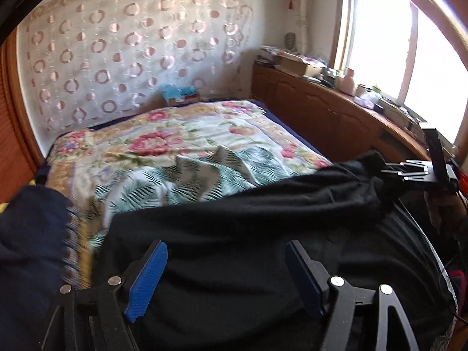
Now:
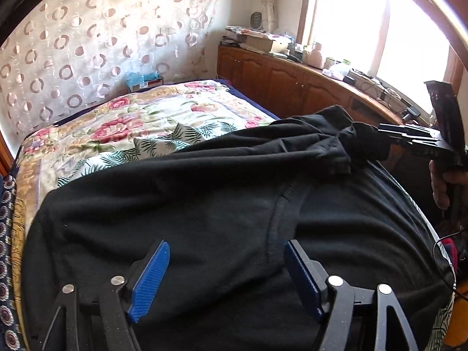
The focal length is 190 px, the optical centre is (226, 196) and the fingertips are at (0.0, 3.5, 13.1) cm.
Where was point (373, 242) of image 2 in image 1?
[390, 278]
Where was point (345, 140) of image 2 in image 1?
[378, 187]
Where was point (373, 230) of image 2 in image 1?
[392, 269]
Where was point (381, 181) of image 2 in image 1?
[404, 224]
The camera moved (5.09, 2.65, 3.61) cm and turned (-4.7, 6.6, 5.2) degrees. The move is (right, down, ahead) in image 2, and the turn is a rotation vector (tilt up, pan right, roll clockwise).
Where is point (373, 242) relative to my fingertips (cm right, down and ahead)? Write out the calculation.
Match in image 1: (390, 278)
Lens distortion: too large to triangulate
Depth ≈ 14.8 cm
Right of the camera ≈ 15.3 cm
Down from the camera ≈ 4.8 cm
From the fingertips = (right, down, depth) − fingertips = (15.3, 4.8, 14.8) − (0.0, 3.5, 13.1) = (15.3, 1.3, 1.7) cm
If I closed now, would that point be between the fingertips? no
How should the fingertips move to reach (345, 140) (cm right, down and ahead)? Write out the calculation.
Match in image 1: (378, 187)
Lens distortion: too large to triangulate
Depth ≈ 21.8 cm
Right of the camera ≈ 16.7 cm
Down from the camera ≈ -7.8 cm
From the fingertips = (right, down, depth) − fingertips = (16.7, -7.8, 21.8) − (0.0, 3.5, 13.1) = (16.7, -11.3, 8.7) cm
If I closed now, would that point be between the fingertips? no
